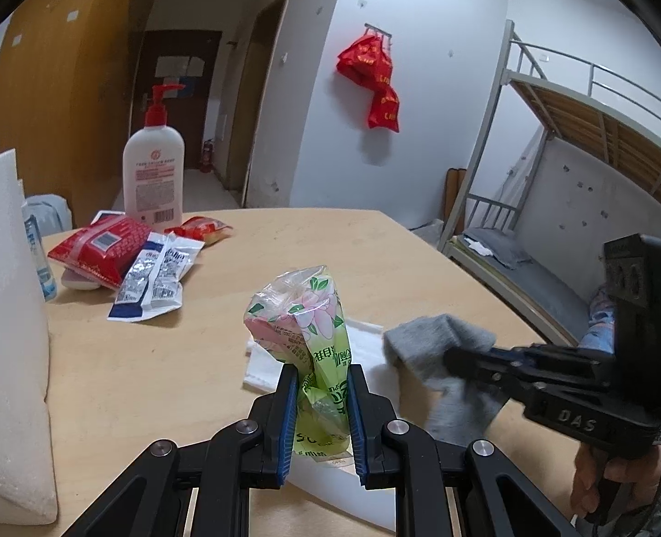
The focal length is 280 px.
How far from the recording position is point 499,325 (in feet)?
1.099

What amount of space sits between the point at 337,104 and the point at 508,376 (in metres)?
1.636

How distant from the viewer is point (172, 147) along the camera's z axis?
0.928 ft

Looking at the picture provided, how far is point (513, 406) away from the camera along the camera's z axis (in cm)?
21.2

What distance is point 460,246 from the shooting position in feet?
4.808

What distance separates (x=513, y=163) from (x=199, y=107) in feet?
12.029

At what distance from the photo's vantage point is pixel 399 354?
179mm

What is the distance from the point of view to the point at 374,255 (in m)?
0.414

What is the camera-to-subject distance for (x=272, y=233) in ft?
1.311

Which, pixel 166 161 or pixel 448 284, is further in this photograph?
pixel 448 284

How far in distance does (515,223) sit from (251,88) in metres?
2.607

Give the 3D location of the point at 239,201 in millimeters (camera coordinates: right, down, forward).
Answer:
(-865, -666, 2595)

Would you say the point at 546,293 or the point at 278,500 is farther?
the point at 546,293

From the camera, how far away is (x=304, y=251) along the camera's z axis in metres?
0.374

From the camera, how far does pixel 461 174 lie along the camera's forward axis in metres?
2.217

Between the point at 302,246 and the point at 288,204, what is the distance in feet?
4.388

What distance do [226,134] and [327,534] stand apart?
11.070 feet

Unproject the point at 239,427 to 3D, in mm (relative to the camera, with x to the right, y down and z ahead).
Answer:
(-27, 47, 72)

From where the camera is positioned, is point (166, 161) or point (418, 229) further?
point (418, 229)

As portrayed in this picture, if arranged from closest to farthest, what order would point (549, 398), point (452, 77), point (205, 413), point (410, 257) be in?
point (549, 398)
point (205, 413)
point (410, 257)
point (452, 77)

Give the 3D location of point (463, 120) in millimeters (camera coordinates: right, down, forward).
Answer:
(1100, -1253, 1936)

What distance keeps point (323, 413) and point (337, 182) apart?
173.0 cm

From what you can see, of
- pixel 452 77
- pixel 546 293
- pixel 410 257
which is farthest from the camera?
pixel 452 77
